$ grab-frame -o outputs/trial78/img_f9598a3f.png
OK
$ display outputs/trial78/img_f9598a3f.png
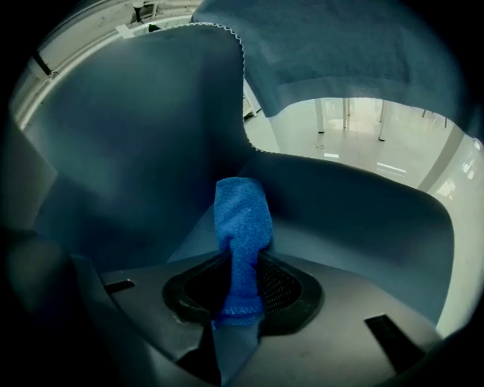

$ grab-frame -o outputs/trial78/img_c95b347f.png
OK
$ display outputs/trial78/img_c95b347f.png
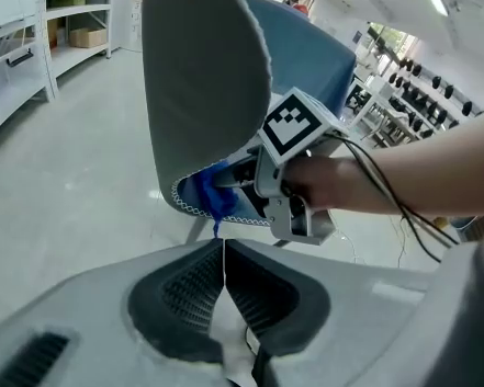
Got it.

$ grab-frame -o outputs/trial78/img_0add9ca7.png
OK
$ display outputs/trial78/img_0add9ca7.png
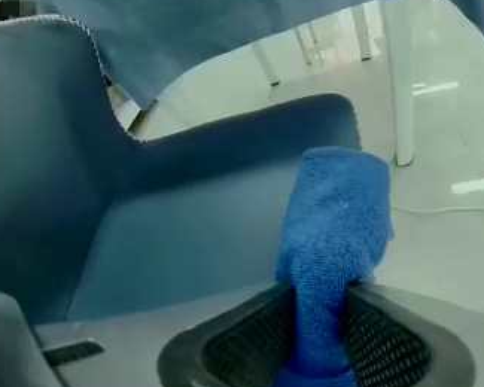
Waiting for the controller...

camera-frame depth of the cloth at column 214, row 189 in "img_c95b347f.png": 26.9 cm.
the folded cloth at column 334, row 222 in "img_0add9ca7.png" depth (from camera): 10.2 cm.
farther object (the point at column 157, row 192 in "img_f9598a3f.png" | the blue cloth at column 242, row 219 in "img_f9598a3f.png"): The point at column 157, row 192 in "img_f9598a3f.png".
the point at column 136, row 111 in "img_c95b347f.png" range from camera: 87.8 cm.
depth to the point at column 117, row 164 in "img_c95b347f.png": 66.4 cm.
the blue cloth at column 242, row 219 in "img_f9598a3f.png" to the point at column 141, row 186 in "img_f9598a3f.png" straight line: 14.9 cm.
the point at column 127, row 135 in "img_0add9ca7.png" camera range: 40.6 cm.
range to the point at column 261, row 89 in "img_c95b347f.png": 8.4 cm.
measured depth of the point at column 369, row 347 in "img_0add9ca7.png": 7.1 cm.
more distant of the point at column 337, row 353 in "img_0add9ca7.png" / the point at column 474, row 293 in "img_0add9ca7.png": The point at column 474, row 293 in "img_0add9ca7.png".
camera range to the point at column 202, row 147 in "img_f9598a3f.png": 16.7 cm.
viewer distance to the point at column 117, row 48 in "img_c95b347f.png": 127.6 cm.
